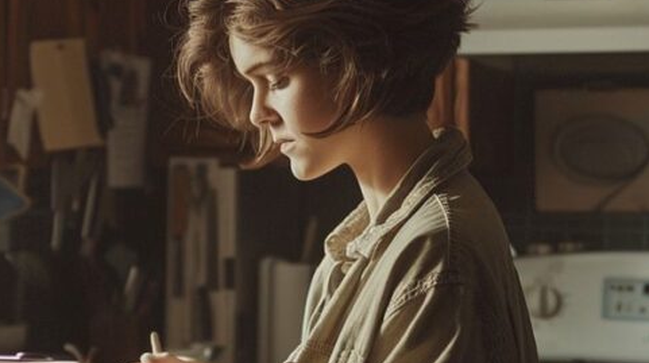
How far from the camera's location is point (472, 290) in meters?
1.40

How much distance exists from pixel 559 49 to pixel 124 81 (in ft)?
2.90

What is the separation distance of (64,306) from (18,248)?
145 mm

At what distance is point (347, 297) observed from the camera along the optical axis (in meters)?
1.52

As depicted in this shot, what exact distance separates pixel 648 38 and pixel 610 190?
0.59 metres

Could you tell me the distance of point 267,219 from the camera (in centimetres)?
343

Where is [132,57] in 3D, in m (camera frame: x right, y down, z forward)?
(-0.39, -0.25, 3.29)

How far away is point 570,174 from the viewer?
11.2 ft

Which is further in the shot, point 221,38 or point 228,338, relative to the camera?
point 228,338

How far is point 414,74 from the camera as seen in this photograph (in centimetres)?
151

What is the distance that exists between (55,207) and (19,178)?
0.16 metres

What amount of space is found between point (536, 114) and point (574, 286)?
0.39 meters

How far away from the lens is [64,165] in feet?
10.4

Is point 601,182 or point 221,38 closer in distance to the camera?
point 221,38

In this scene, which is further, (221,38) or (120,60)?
(120,60)

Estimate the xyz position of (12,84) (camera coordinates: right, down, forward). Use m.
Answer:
(-0.56, -0.17, 2.88)

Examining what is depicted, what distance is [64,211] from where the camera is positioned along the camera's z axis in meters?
3.18

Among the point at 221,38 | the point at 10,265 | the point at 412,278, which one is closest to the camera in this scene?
the point at 412,278

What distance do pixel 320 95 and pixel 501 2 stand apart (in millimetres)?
1552

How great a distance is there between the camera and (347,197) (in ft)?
11.6

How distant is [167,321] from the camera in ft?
10.7

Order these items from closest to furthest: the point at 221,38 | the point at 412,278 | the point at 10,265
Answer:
the point at 412,278, the point at 221,38, the point at 10,265

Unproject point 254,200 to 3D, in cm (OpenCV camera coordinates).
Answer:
(-15, 4, 336)
